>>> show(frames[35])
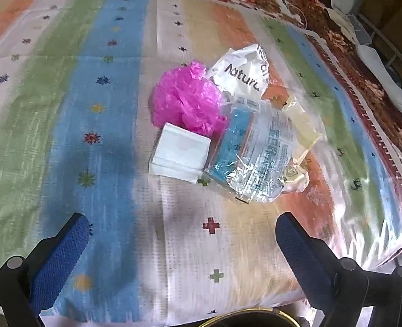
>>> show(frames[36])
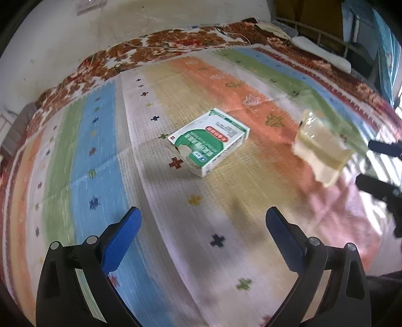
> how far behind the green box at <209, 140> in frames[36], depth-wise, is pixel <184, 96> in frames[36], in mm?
109 mm.
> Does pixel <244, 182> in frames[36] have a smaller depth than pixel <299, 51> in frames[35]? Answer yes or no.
Yes.
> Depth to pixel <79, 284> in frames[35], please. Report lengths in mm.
191 mm.
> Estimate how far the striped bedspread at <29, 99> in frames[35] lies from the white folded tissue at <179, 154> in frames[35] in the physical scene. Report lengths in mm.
249 mm.
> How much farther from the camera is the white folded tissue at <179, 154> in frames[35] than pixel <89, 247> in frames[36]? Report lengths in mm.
224 mm.
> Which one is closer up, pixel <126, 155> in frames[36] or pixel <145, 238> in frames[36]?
Pixel <145, 238> in frames[36].
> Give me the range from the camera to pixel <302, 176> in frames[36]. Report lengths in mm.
190 mm.
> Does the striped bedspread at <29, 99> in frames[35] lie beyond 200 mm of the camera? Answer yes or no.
Yes.
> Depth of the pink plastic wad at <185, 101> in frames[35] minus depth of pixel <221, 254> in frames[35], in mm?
38 mm.
